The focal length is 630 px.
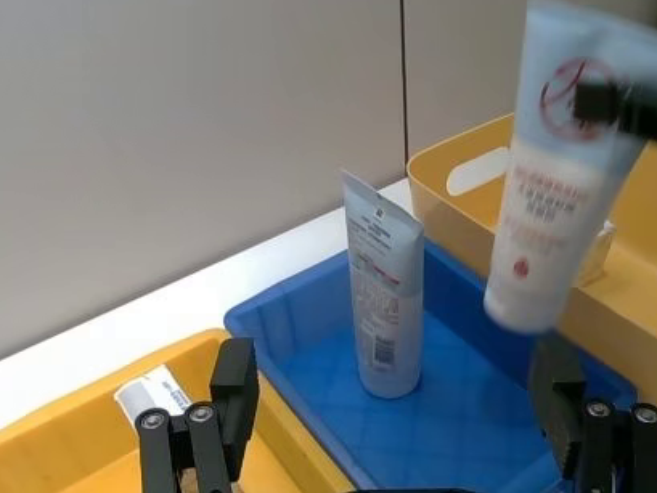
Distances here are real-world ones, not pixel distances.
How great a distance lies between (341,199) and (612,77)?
49.1 cm

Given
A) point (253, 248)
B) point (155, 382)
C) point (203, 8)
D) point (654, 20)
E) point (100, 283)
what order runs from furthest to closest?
point (654, 20)
point (253, 248)
point (100, 283)
point (203, 8)
point (155, 382)

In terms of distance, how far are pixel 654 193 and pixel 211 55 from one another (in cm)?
41.9

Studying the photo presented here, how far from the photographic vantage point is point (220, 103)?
1.880ft

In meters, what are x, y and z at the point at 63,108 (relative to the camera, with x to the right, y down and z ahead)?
(-0.195, -0.101, 0.486)

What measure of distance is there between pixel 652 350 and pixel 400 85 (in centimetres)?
43.3

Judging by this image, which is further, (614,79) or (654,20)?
(654,20)

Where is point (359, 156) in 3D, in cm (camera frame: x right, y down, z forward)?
(3.6, -10.1, 72.5)

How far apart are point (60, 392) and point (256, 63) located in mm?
324

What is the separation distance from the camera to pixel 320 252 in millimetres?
657

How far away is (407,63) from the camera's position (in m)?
0.698

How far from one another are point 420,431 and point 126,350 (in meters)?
0.264

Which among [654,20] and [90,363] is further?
[654,20]

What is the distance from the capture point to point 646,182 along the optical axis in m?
0.581

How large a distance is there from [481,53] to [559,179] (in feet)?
1.718

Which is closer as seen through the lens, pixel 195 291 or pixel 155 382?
pixel 155 382

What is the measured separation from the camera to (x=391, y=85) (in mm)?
699

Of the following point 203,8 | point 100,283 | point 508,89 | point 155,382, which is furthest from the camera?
point 508,89

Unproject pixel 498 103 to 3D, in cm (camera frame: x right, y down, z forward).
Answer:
(22.8, -19.0, 84.4)

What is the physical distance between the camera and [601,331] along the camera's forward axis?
40.0cm

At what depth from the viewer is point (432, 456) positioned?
443mm

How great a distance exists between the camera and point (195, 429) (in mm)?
149

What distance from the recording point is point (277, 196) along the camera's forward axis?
0.672 meters
